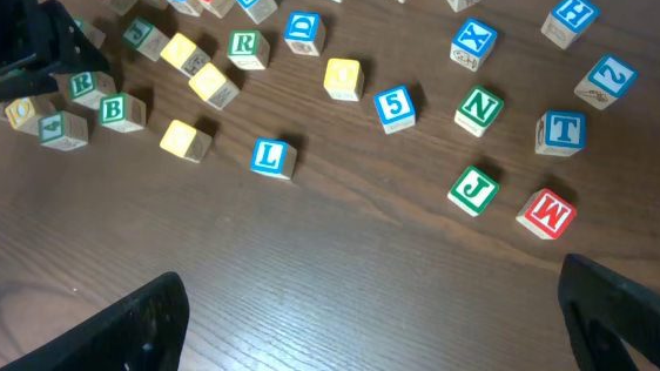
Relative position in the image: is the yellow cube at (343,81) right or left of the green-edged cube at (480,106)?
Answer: left
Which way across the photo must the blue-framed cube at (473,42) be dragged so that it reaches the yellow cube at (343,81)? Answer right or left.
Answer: left
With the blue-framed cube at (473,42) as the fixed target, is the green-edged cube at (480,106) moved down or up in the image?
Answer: up
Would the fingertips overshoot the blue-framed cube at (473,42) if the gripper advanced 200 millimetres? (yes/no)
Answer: no
